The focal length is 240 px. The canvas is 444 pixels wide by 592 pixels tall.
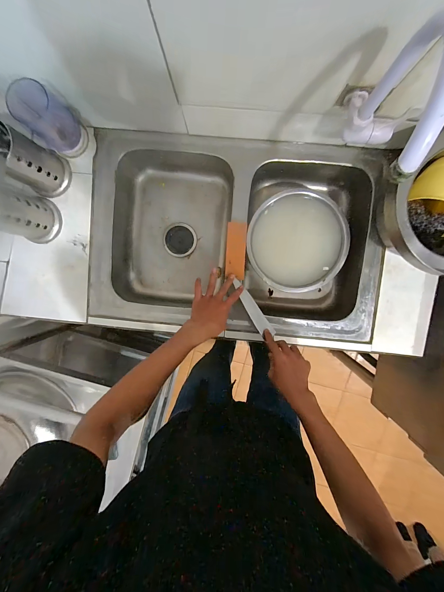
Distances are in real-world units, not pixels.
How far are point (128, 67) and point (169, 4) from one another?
138 mm

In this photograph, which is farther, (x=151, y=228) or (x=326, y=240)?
(x=151, y=228)

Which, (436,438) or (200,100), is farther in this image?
(436,438)

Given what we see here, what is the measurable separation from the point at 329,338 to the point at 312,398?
20.6cm

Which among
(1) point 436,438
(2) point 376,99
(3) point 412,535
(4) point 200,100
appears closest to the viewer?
(2) point 376,99

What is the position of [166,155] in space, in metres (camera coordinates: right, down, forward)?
(-0.162, -0.411, 0.711)

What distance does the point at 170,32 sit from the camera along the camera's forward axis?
0.492m

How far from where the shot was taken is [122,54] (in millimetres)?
462

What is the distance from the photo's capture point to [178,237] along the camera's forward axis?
768mm

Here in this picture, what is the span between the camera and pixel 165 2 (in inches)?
18.17

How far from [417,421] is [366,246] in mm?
530

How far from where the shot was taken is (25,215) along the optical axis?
1.767 ft

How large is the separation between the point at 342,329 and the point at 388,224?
285 millimetres

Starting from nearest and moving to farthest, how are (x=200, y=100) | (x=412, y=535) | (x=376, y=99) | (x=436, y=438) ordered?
(x=376, y=99), (x=200, y=100), (x=436, y=438), (x=412, y=535)

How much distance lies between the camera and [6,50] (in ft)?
1.515

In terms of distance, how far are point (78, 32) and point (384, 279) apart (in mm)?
830

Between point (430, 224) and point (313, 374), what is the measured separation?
1.172 metres

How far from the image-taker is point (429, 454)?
65.4 centimetres

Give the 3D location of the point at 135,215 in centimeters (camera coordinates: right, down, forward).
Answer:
(-26.6, -24.6, 74.2)

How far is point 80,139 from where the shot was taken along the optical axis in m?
0.566

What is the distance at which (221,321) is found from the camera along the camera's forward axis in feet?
1.779

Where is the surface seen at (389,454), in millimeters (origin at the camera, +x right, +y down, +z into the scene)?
(1032, 975, 1495)

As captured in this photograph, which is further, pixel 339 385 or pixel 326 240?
pixel 339 385
